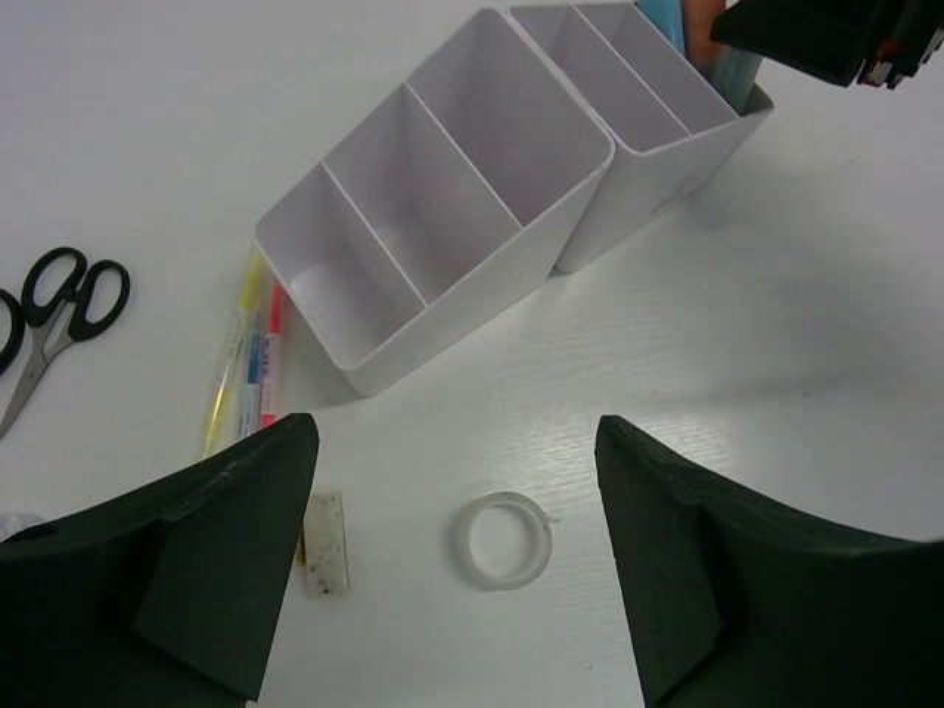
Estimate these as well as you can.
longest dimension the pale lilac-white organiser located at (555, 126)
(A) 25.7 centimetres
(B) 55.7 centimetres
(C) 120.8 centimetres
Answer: A
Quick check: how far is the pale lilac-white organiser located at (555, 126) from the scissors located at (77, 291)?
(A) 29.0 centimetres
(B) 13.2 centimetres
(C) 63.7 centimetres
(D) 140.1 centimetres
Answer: A
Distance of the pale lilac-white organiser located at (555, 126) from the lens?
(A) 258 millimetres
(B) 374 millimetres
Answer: A
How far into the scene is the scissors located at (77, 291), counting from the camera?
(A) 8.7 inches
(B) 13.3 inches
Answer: B
